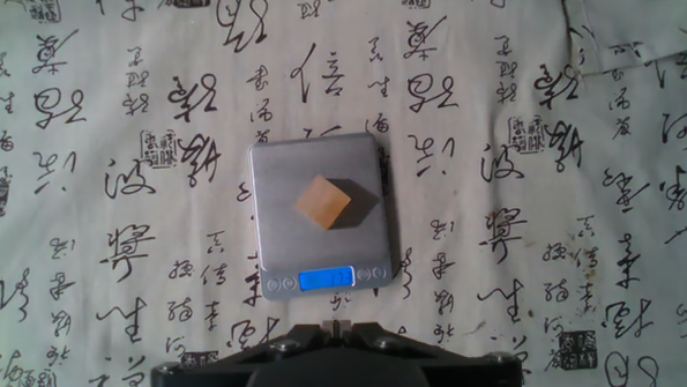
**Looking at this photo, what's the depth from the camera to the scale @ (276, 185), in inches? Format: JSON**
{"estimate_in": 16}

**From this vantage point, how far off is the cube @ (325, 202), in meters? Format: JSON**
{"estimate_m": 0.38}

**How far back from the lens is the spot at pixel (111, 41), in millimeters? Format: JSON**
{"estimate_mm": 427}

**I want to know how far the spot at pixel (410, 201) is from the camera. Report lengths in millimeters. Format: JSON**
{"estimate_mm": 428}

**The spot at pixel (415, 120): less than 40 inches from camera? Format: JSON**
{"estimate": true}

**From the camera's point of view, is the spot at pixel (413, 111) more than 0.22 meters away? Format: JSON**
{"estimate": true}

